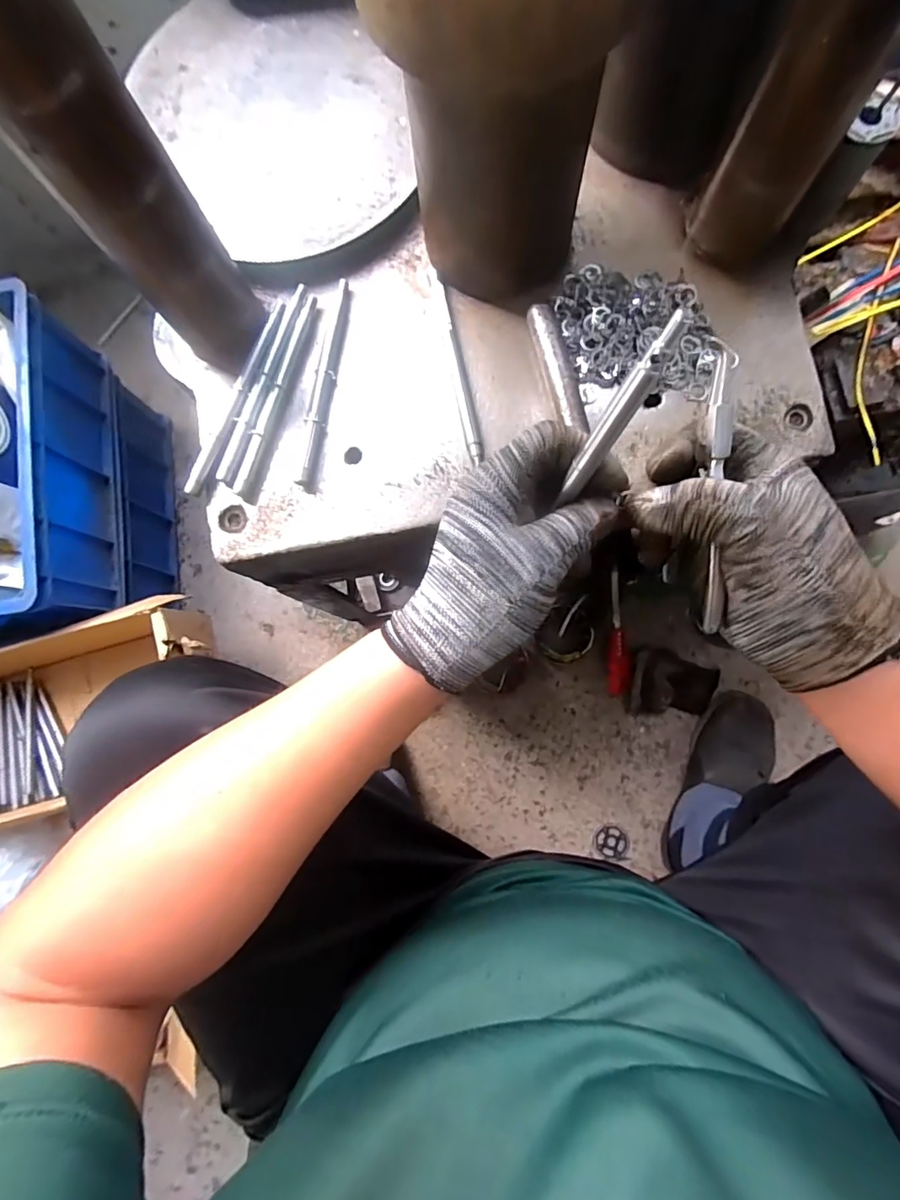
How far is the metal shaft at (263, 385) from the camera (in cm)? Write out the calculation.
Edge pixels: (304, 285), (220, 480)
Physical size ≈ 16.1 cm
Size in the image = √((304 - 220)² + (480 - 285)²) = 212 px
Focal length ≈ 520 px
Distance = focal length × physical size / size in the image = 520 × 16.1 / 212 = 39.5 cm
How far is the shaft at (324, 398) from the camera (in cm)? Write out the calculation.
Edge pixels: (345, 279), (303, 490)
Physical size ≈ 16.0 cm
Size in the image = √((345 - 303)² + (490 - 279)²) = 215 px
Distance = focal length × physical size / size in the image = 520 × 16.0 / 215 = 38.7 cm
